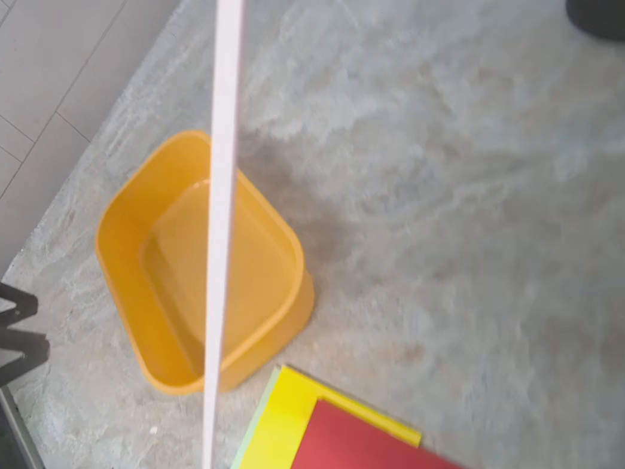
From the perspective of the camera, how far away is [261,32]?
55.2 centimetres

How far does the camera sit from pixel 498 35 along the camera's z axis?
0.420 metres

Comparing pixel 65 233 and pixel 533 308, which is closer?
pixel 533 308

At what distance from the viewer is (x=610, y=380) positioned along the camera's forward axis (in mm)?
284

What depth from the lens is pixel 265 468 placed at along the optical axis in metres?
0.311

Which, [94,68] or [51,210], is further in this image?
[94,68]

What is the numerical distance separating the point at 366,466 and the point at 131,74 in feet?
2.285

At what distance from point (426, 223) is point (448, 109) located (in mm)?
101

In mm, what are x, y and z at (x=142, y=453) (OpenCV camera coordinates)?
(-164, 200, 347)

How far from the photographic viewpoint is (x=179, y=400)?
14.19 inches

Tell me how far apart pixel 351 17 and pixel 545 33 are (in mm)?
183

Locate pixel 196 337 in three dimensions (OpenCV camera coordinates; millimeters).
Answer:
(-116, 96, 383)

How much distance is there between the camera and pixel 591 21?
385 mm

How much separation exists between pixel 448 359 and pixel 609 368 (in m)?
0.081

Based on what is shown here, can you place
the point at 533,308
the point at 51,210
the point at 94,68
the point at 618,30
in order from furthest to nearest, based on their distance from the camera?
1. the point at 94,68
2. the point at 51,210
3. the point at 618,30
4. the point at 533,308

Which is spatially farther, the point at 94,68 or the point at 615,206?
the point at 94,68

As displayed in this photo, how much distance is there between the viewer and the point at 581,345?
29.7 centimetres

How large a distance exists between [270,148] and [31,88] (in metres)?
0.439

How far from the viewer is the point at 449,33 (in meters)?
0.441

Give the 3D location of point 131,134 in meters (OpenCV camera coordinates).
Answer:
(-0.269, -0.141, 0.575)

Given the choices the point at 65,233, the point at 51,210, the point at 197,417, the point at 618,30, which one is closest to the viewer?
the point at 197,417

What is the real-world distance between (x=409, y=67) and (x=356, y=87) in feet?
0.157

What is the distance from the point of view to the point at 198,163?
0.458 metres
